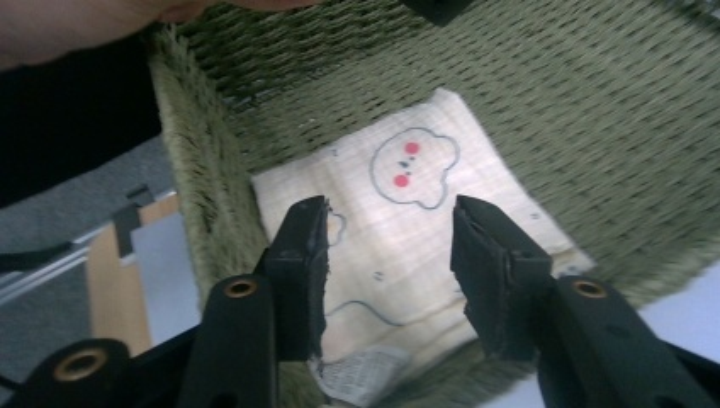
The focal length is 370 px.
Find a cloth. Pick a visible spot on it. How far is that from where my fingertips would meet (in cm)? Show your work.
Where the fingertips would meet: at (388, 225), depth: about 11.2 cm
Cloth: at (391, 174), depth: about 22.1 cm
Ahead = object depth - fingertip depth = 22.1 - 11.2 = 10.9 cm
Right of the fingertips: about 1.0 cm
Down from the fingertips: about -2.4 cm
Total distance = sqrt(ahead^2 + right^2 + down^2) = sqrt(10.9^2 + 1.0^2 + (-2.4)^2) = 11.2 cm
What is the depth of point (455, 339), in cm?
17.7
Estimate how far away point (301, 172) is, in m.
0.233
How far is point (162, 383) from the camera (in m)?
0.061
